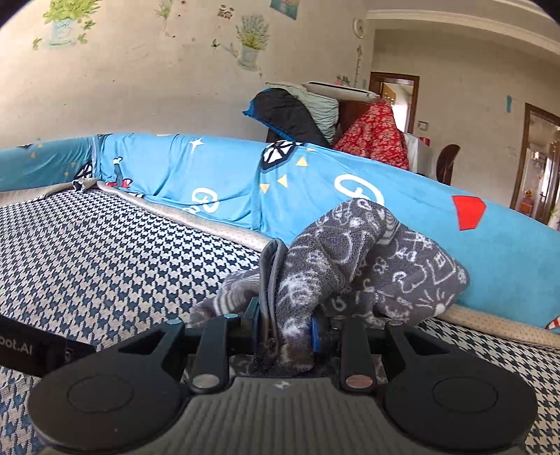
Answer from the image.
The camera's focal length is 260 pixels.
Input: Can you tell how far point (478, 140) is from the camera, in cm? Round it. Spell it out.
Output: two hundred sixty-four centimetres
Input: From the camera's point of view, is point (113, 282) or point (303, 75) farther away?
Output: point (303, 75)
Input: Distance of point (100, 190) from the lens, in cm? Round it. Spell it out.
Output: sixty-three centimetres
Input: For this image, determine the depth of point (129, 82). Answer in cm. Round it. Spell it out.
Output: ninety-nine centimetres
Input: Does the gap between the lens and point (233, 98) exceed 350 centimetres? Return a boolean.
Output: false
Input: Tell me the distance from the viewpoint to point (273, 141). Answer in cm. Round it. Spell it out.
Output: one hundred sixty-one centimetres
